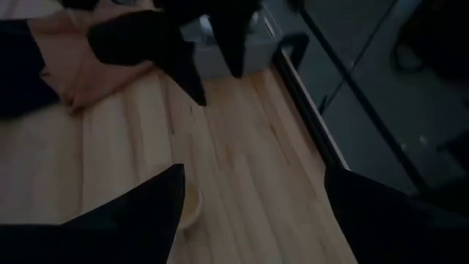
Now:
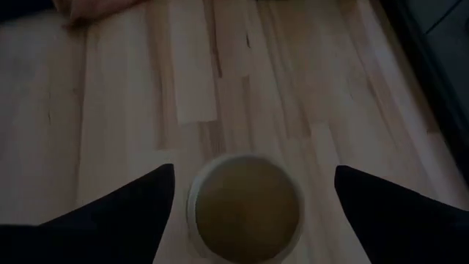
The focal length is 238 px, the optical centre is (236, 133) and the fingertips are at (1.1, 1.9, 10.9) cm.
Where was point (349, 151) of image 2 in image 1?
[260, 172]
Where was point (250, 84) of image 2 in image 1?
[193, 137]
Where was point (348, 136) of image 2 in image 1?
[259, 163]
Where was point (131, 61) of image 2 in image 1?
[113, 129]
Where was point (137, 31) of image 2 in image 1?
[116, 110]
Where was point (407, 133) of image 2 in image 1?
[296, 155]
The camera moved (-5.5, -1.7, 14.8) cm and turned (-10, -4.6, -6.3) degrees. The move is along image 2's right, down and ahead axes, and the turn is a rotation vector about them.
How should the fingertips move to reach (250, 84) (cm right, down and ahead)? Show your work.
In image 1: (193, 137)
Lens distortion: small
Without the rotation = (193, 137) rotated by (10, 4.6, 6.3) degrees = (214, 92)
Disparity in x = 214 - 250 = -36 px
Pixels from centre = 214 - 236 = -22 px
Depth = (focal length · move right - pixels from centre · move ahead) / disparity = (238 · (-5.5) - (-22) · 14.8) / (-36) = (-1309 - (-325.6)) / (-36) = -983.4 / (-36) = 27.3 cm
Right of the camera = (x - centre x) · depth / focal length = (250 - 236) · 27.3 / 238 = 1.6 cm
Down from the camera = (y - centre y) · depth / focal length = (84 - 133) · 27.3 / 238 = -5.6 cm
Offset = (right, down, depth) - fingertips = (1.6, -5.6, 27.3) - (1.1, 1.9, 10.9) = (0.5, -7.5, 16.4) cm
If I closed now, would that point be between the fingertips? no
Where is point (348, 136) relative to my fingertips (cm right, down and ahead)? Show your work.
In image 1: (259, 163)
Lens distortion: small
Without the rotation = (259, 163) rotated by (10, 4.6, 6.3) degrees = (277, 125)
Disparity in x = 277 - 348 = -71 px
Pixels from centre = 277 - 236 = 41 px
Depth = (focal length · move right - pixels from centre · move ahead) / disparity = (238 · (-5.5) - 41 · 14.8) / (-71) = (-1309 - 606.8) / (-71) = -1915.8 / (-71) = 27.0 cm
Right of the camera = (x - centre x) · depth / focal length = (348 - 236) · 27.0 / 238 = 12.7 cm
Down from the camera = (y - centre y) · depth / focal length = (136 - 133) · 27.0 / 238 = 0.3 cm
Offset = (right, down, depth) - fingertips = (12.7, 0.3, 27.0) - (1.1, 1.9, 10.9) = (11.6, -1.6, 16.1) cm
If I closed now, would that point be between the fingertips? no
